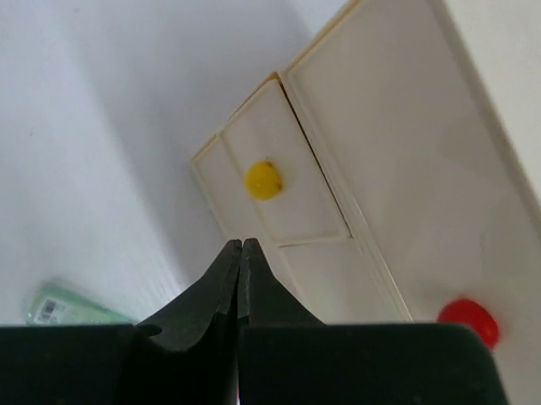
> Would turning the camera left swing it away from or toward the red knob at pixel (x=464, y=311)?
away from
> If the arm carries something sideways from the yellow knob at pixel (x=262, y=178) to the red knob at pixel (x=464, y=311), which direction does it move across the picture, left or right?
right
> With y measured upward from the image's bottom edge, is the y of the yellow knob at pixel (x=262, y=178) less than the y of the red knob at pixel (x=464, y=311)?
no
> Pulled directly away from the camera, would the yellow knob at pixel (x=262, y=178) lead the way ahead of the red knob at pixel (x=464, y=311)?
yes
